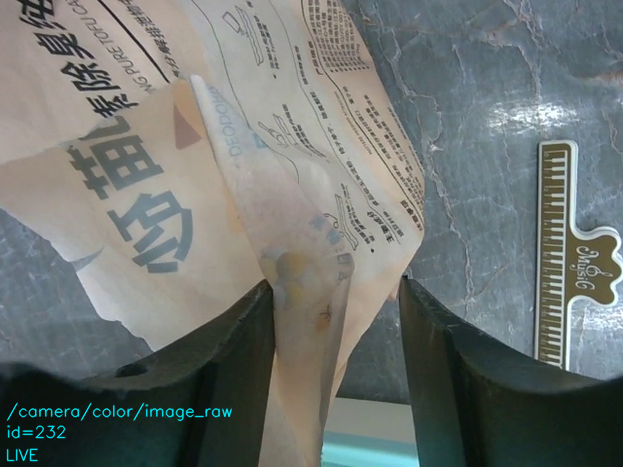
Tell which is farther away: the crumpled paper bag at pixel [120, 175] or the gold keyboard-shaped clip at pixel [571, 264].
The gold keyboard-shaped clip.

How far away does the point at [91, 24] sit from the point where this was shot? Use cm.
12.1 centimetres.

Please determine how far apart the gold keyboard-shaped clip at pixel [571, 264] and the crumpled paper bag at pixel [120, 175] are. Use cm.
24.0 centimetres.

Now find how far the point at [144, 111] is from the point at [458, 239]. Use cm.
20.9 centimetres.

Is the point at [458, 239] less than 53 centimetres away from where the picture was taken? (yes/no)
Yes.

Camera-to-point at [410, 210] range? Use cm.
20.6 centimetres.

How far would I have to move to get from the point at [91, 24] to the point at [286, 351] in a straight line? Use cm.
11.1 centimetres.

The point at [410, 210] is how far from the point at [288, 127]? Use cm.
7.4 centimetres.

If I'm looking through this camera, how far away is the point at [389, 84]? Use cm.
27.2 centimetres.

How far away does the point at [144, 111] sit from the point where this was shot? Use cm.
12.8 centimetres.

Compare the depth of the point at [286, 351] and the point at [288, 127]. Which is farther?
The point at [288, 127].

